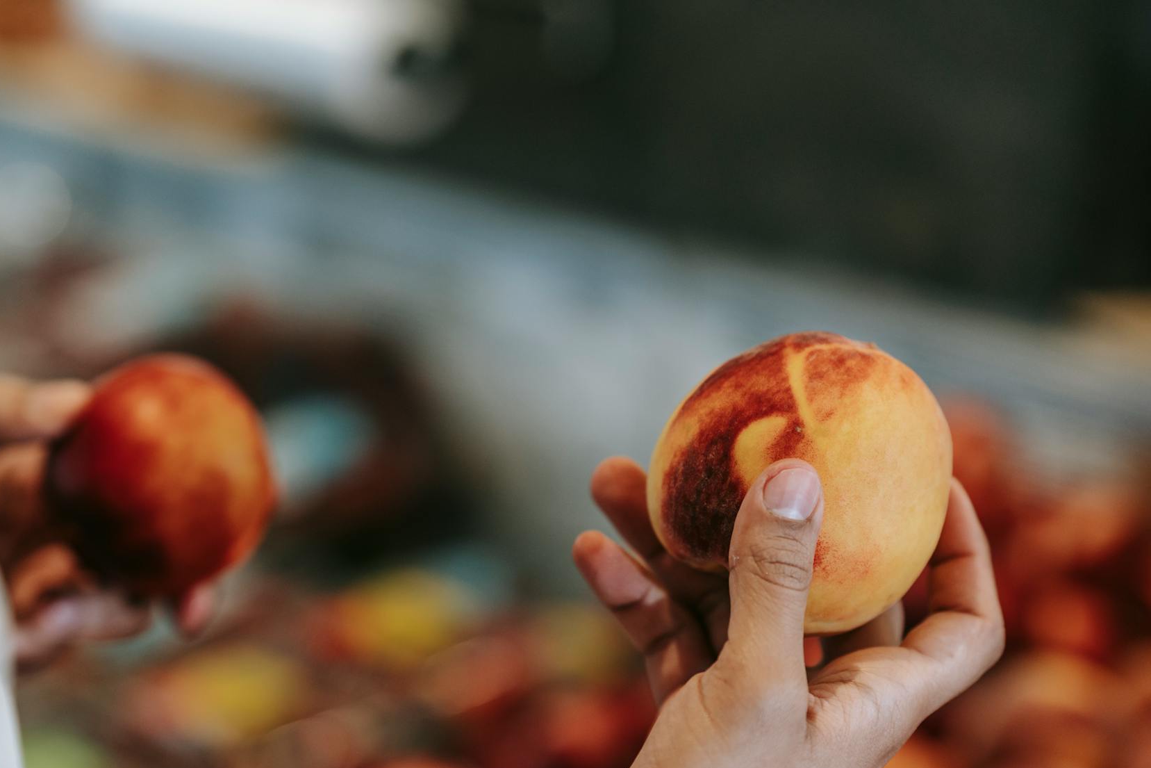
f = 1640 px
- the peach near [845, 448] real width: 7 cm.
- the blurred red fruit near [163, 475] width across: 8 cm.
